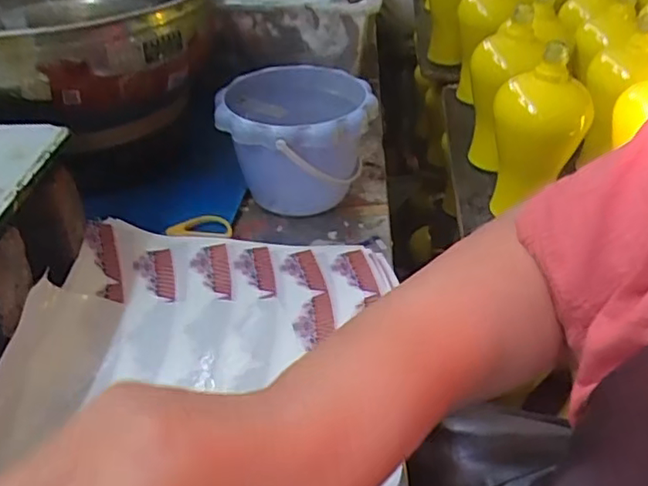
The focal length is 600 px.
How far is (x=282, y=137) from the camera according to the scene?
533 mm

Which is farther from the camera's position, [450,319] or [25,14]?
[25,14]

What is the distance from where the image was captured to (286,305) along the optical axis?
0.52 m

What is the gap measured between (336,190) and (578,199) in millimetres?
344

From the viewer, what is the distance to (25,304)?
0.43m

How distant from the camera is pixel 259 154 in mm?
561

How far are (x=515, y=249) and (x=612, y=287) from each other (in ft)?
0.18

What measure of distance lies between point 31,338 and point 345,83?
0.40m

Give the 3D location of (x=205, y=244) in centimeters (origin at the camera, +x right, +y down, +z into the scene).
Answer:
(-11.2, 0.1, 57.1)

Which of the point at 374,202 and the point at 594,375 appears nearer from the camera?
the point at 594,375

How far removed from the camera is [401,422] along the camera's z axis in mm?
231

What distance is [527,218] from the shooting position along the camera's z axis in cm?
32.8

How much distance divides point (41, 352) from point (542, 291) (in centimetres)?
34.0

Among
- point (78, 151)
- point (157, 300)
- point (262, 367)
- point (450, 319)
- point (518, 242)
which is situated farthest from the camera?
point (78, 151)

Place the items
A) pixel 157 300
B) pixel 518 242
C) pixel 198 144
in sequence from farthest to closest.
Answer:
pixel 198 144, pixel 157 300, pixel 518 242

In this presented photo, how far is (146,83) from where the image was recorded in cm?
55.3

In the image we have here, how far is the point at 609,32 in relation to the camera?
2.690 feet

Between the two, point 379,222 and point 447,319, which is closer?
point 447,319

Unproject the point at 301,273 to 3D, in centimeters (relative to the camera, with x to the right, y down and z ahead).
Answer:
(-2.1, 2.8, 55.2)

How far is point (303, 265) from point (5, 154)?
0.861ft

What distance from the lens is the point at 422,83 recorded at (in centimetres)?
138.2

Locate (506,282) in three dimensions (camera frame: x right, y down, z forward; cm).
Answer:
(9.2, 2.0, 30.4)

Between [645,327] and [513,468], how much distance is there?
0.26m
